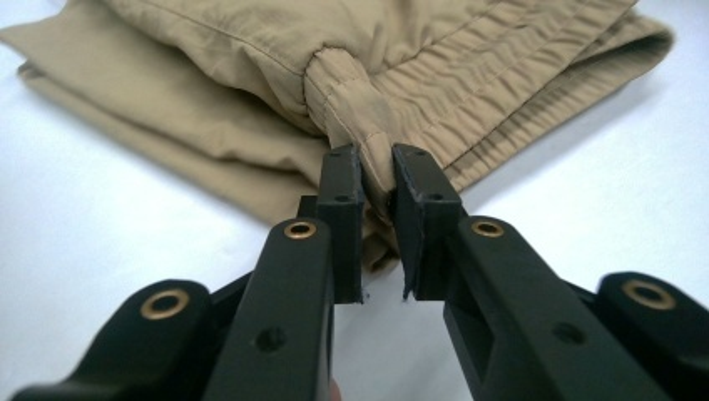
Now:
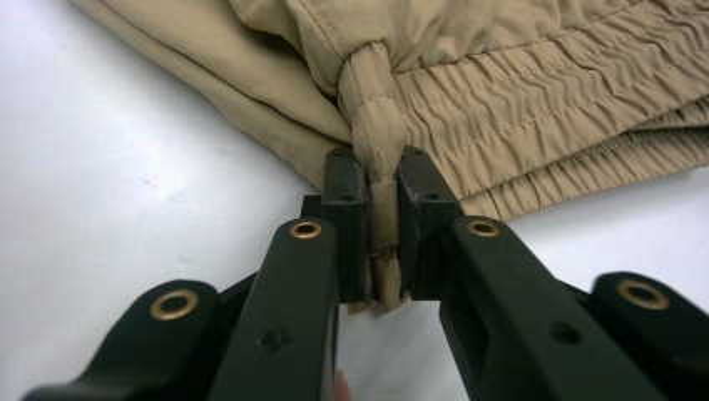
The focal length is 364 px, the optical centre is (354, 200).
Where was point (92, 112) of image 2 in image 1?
[104, 228]
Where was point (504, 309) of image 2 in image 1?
on the gripper
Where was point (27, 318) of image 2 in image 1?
out of view
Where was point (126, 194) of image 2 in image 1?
hidden
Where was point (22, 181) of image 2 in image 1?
[42, 306]
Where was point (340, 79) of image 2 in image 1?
moved
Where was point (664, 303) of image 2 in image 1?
on the gripper
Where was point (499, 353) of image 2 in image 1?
on the gripper
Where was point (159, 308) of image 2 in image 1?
on the gripper
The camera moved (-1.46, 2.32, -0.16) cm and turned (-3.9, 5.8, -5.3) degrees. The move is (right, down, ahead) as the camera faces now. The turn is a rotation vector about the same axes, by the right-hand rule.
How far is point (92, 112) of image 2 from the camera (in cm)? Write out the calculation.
Same point in image 1: (104, 228)
Lens distortion: small
Corrected for the turn = (104, 228) rotated by (3.9, -5.8, 5.3) degrees = (45, 178)
Disparity in y = 178 - 112 = 66 px
Pixels from centre = 178 - 200 = -22 px
Depth = (focal length * move down - pixels from centre * move ahead) / disparity = (364 * 2.32 - (-22) * (-0.16)) / 66 = (844.48 - 3.52) / 66 = 840.96 / 66 = 12.7 cm
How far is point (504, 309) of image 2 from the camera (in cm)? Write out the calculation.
Same point in image 1: it moves with the camera, so can't triangulate
Depth: about 5.7 cm
